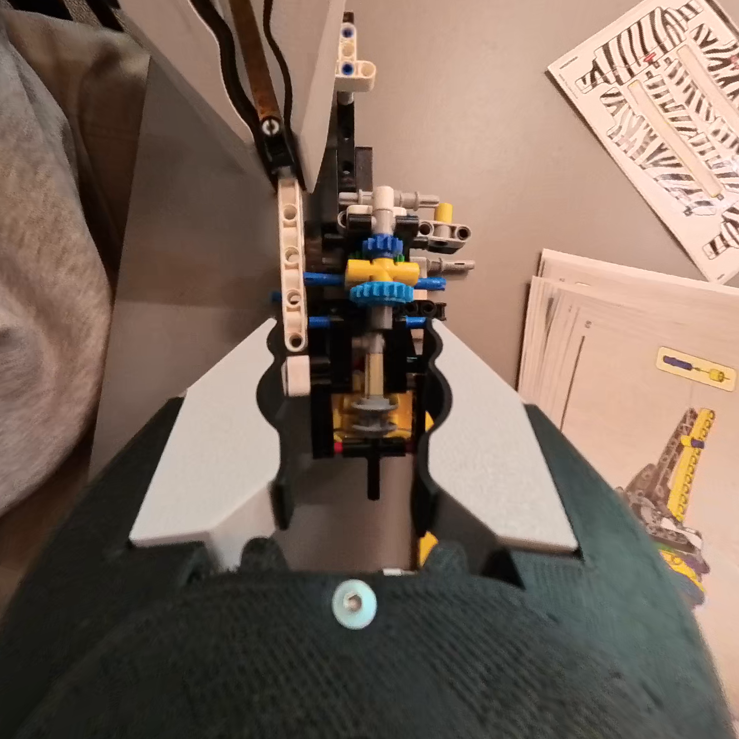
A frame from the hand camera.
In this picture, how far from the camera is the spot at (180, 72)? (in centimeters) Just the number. 10
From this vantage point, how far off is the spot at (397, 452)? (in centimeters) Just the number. 14
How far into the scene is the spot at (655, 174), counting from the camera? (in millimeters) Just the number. 194
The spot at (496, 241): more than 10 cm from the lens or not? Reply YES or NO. YES
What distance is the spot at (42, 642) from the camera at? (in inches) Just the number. 2
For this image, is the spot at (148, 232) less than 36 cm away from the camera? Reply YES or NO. YES
